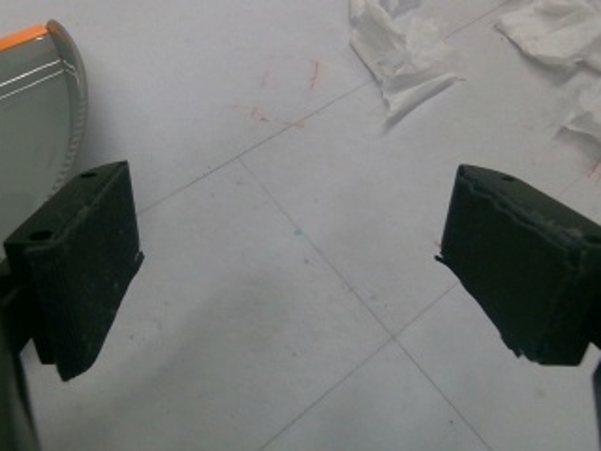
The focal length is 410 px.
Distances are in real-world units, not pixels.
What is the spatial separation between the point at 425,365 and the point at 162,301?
0.090 m

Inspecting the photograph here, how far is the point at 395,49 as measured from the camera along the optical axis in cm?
20.4

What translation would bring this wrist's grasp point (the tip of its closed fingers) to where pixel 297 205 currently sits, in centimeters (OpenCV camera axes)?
(0.3, -0.3, 5.3)

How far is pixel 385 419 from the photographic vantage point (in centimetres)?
12.7

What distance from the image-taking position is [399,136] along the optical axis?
18.2 centimetres

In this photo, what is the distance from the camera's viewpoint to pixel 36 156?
0.527 feet

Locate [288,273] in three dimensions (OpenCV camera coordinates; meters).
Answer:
(-0.005, 0.017, 0.147)

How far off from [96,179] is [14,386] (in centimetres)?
5.0

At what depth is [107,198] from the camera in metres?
0.084

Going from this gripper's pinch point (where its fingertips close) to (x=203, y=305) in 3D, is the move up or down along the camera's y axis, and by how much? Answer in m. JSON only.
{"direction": "down", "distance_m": 0.032}

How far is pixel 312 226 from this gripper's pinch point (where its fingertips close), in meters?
0.051

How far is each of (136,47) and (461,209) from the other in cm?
17.6

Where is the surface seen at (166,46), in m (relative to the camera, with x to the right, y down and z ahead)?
(-0.067, -0.090, 0.198)

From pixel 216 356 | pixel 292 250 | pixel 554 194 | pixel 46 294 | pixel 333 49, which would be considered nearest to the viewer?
pixel 46 294

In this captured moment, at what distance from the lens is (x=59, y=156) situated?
0.531ft

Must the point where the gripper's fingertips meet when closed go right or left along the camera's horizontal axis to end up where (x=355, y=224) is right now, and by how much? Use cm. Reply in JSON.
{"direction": "right", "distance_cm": 2.5}

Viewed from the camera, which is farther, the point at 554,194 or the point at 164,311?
the point at 554,194

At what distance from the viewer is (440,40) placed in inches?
8.23

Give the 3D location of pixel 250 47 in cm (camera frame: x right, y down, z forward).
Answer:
(-2.5, -8.8, 20.1)

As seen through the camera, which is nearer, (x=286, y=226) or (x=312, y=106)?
(x=286, y=226)

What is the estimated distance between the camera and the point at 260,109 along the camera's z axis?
0.183 m

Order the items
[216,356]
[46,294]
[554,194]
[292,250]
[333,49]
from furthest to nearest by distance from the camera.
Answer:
[333,49] > [554,194] > [292,250] > [216,356] > [46,294]

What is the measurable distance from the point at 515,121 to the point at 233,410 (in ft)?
0.557

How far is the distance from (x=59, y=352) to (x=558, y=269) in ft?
0.297

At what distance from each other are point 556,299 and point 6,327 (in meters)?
0.093

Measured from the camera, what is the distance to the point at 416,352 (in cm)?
13.8
